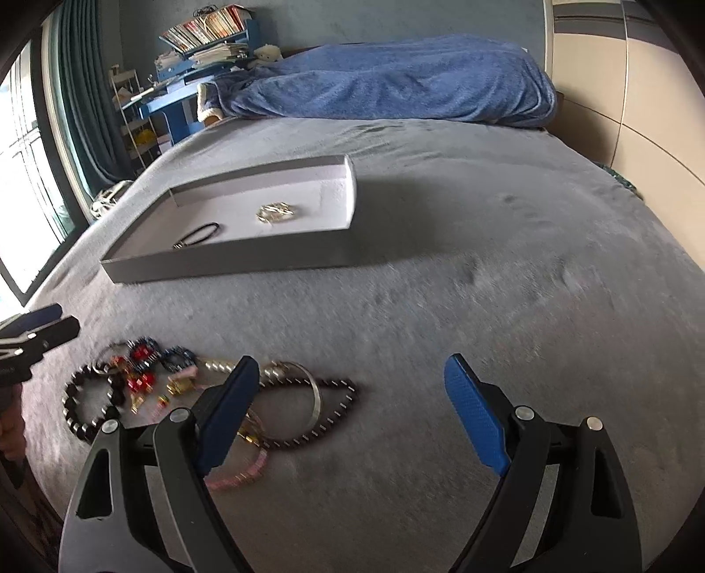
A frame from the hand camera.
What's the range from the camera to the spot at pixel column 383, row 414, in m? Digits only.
0.138
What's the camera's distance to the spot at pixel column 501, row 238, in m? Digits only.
0.246
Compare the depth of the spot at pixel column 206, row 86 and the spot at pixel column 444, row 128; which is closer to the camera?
spot at pixel column 444, row 128
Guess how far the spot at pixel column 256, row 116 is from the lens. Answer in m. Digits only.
0.860
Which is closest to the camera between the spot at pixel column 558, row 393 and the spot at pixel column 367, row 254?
spot at pixel column 558, row 393
